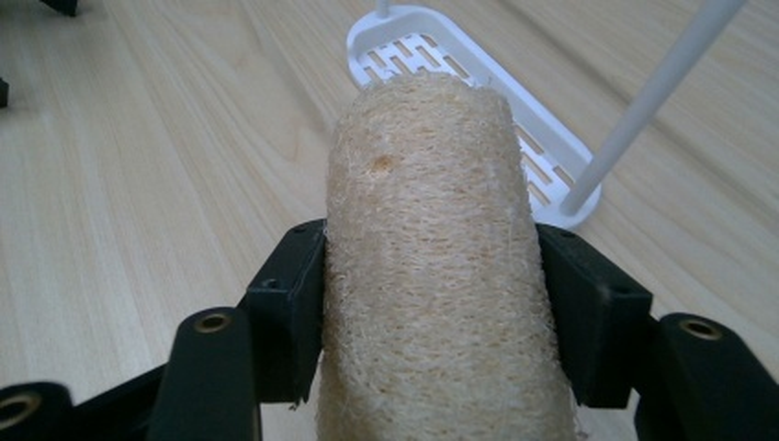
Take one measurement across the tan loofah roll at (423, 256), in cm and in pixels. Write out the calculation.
Real span ≈ 4.5 cm
Endpoints: (327, 256), (539, 256)
Span in pixels = 539 - 327 = 212 px
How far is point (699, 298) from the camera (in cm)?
17.0
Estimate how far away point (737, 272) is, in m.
0.18
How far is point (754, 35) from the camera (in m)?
0.25
